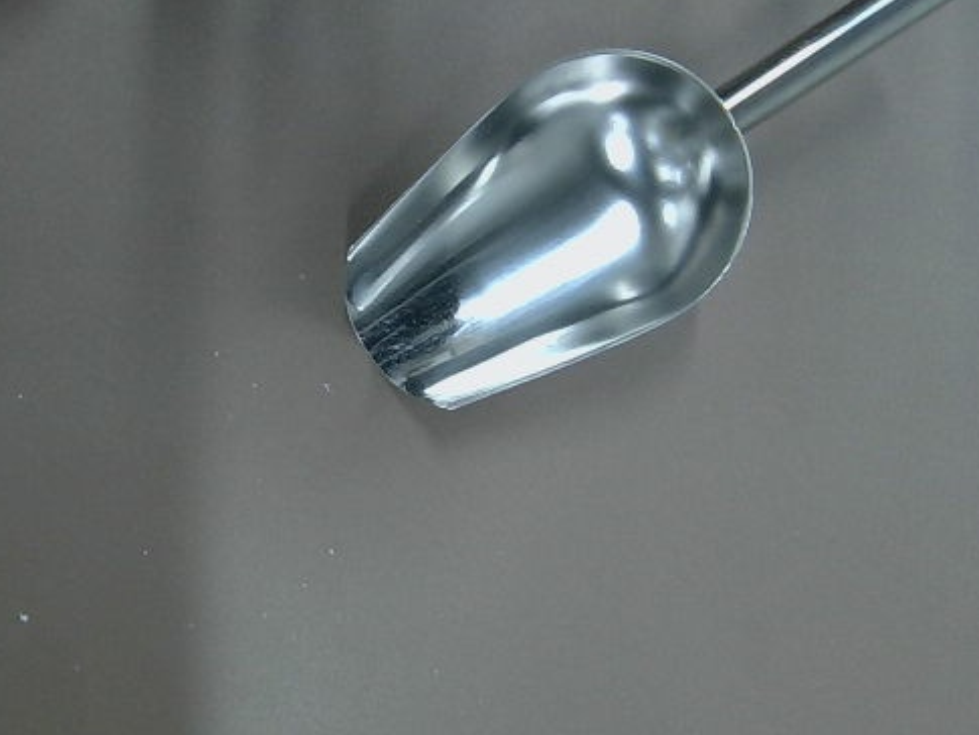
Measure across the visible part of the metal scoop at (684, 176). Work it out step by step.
Physical span ≈ 8.4 cm
Edge pixels: (586, 55), (740, 245)
Span in pixels = √((740 − 586)² + (245 − 55)²) = 245 px
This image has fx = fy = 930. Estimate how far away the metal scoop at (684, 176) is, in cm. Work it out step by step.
Distance = focal length × physical span ÷ span in pixels = 930 × 8.4 ÷ 245 = 31.9 cm
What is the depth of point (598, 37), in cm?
35.8
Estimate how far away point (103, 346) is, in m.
0.349
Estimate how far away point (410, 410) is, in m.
0.354
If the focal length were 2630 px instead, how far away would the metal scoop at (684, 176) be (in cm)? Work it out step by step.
Distance = focal length × physical span ÷ span in pixels = 2630 × 8.4 ÷ 245 = 90.2 cm
